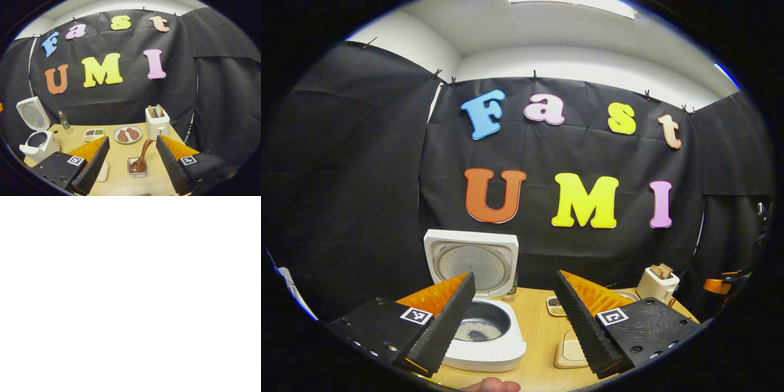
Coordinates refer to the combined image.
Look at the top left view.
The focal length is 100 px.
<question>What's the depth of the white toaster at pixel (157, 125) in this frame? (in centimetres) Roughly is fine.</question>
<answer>46 centimetres</answer>
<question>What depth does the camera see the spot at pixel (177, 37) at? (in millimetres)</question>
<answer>682 millimetres</answer>
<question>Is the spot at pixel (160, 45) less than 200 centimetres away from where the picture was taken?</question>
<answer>Yes</answer>
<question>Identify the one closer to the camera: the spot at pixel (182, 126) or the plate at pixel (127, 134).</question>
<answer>The plate at pixel (127, 134)</answer>
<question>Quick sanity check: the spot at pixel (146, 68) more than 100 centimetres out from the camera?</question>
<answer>No</answer>
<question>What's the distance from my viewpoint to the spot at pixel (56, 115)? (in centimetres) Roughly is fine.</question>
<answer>73 centimetres</answer>
